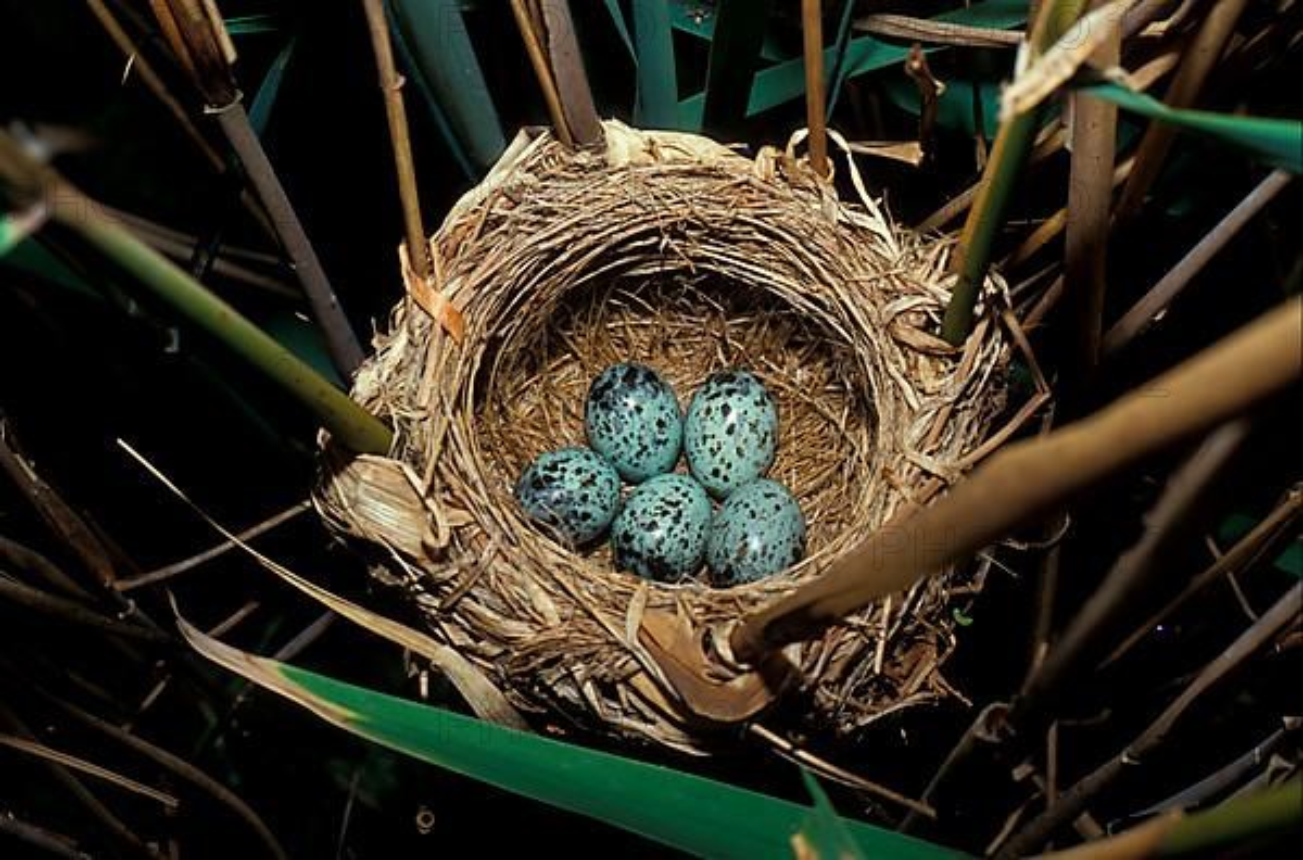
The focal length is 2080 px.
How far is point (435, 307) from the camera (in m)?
0.433
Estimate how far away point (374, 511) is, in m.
0.409
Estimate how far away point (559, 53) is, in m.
0.410
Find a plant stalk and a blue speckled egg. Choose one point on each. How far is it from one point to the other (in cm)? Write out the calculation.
Plant stalk: at (294, 239), depth ≈ 40.4 cm
Blue speckled egg: at (730, 431), depth ≈ 52.0 cm
Difference across the image ≈ 9.7 cm
Depth difference = 52.0 − 40.4 = 11.6 cm
Distance = √(difference across the image² + depth difference²) = √(9.7² + 11.6²) = 15.1 cm
